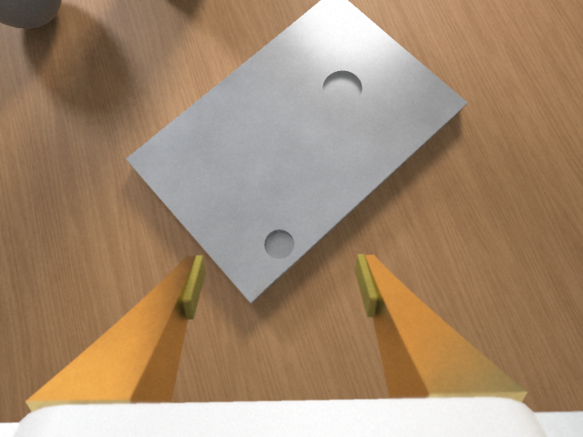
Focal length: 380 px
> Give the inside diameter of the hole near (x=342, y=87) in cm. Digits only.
2.6
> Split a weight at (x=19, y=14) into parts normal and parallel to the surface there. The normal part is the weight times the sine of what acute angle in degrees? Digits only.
0
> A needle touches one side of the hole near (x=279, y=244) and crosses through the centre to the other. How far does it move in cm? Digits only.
1.8
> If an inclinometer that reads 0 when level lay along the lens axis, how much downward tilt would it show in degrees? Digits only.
77
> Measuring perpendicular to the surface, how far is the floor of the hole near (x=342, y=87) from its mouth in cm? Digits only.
0.3
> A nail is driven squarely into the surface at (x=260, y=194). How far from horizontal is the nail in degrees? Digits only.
90
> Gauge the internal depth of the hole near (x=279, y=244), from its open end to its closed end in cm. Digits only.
1.0
